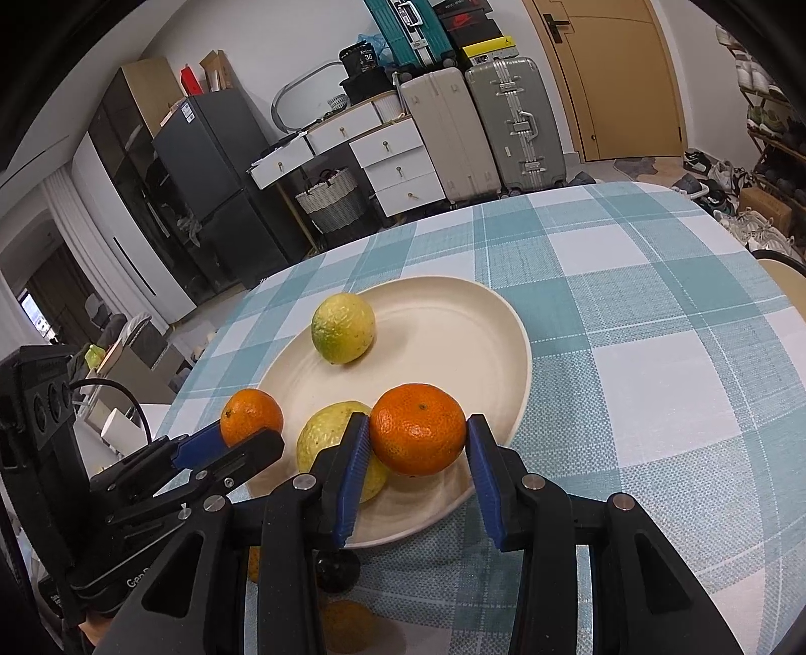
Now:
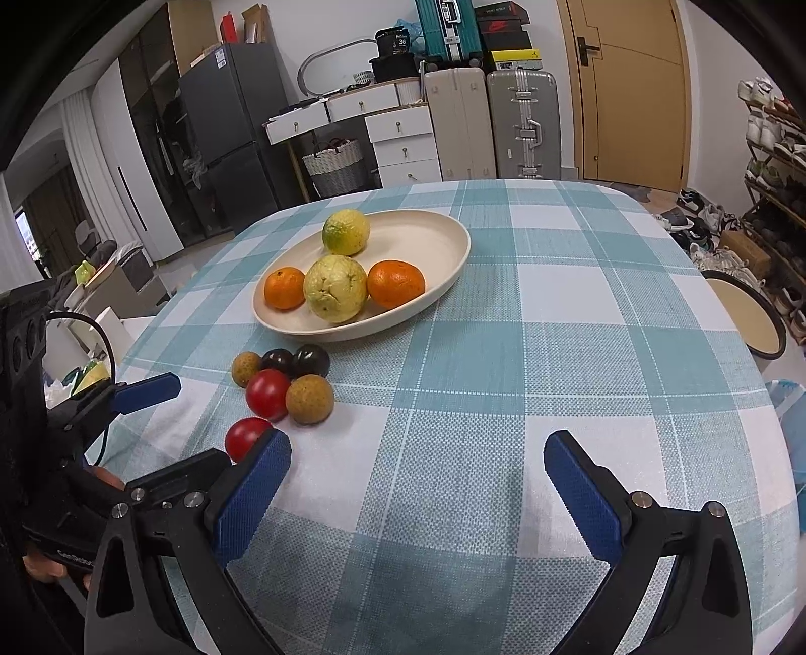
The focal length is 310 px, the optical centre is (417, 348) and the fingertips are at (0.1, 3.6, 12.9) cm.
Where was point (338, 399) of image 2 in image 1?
[381, 614]
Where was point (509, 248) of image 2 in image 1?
[571, 318]
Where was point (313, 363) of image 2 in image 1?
[338, 569]
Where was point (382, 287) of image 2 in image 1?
[398, 452]
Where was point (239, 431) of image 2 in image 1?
out of view
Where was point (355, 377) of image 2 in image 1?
[398, 585]
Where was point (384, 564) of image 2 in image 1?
out of view
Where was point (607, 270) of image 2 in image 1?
[704, 334]
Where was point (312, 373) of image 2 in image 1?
[338, 591]
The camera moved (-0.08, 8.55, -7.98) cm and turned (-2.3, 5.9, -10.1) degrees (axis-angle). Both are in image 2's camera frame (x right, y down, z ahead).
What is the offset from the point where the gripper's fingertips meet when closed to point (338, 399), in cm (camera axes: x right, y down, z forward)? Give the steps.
Match in image 1: (381, 614)
Lens distortion: too large to triangulate
Estimated depth ≈ 18.8 cm
Right of the camera ≈ -5.0 cm
Down from the camera ≈ 3.2 cm
Offset = (right, down, depth) − fingertips = (-5.0, 3.2, 18.8) − (0.1, 3.6, 12.9) = (-5.1, -0.4, 5.9) cm
Between the fingers? no
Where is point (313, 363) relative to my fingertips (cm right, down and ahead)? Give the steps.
Match in image 1: (338, 569)
Lens distortion: too large to triangulate
Estimated depth ≈ 19.1 cm
Right of the camera ≈ -6.7 cm
Down from the camera ≈ 1.0 cm
Offset = (right, down, depth) − fingertips = (-6.7, 1.0, 19.1) − (0.1, 3.6, 12.9) = (-6.8, -2.6, 6.2) cm
Between the fingers? no
